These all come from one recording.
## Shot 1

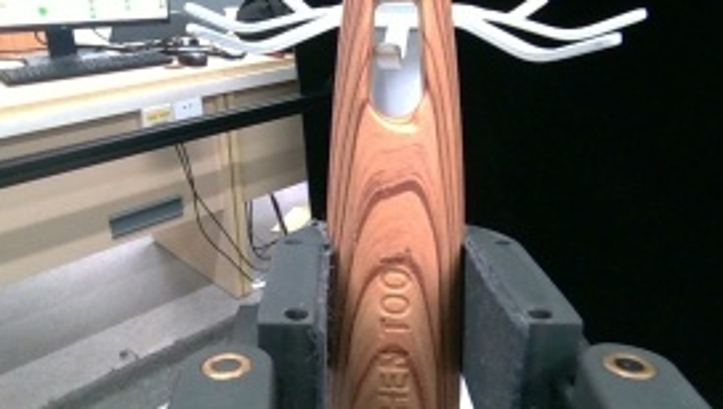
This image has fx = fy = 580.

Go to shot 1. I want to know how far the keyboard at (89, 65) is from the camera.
1.46m
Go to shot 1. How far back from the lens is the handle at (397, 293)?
0.09m
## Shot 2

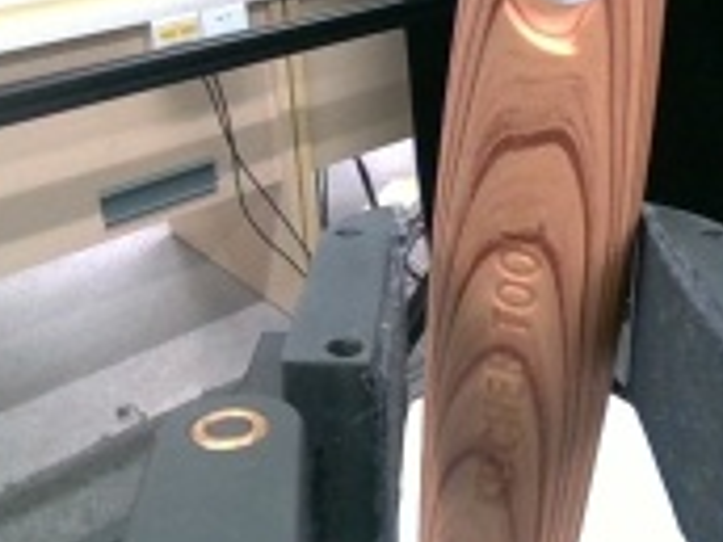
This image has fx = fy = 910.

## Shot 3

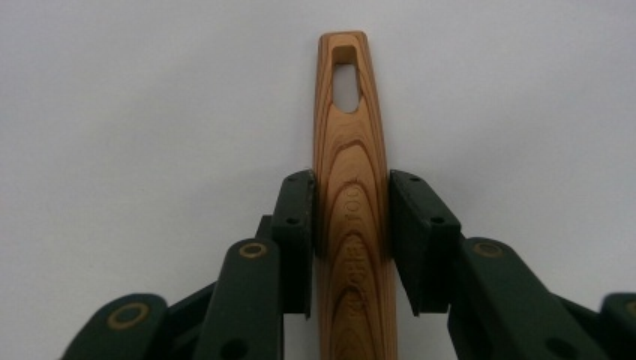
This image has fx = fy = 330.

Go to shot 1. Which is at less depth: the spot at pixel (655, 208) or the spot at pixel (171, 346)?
the spot at pixel (655, 208)
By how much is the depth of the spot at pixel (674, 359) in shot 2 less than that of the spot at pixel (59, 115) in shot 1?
1.13m
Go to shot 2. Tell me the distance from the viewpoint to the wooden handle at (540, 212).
0.09m
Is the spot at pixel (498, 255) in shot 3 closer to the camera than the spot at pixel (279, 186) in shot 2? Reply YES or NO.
YES
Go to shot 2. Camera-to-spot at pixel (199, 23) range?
1.40m
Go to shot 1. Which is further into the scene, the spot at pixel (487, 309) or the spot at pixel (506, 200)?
the spot at pixel (506, 200)
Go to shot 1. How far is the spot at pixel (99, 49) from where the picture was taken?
1.63m
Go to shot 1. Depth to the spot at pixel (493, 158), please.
1.35m
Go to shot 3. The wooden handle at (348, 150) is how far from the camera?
0.09m
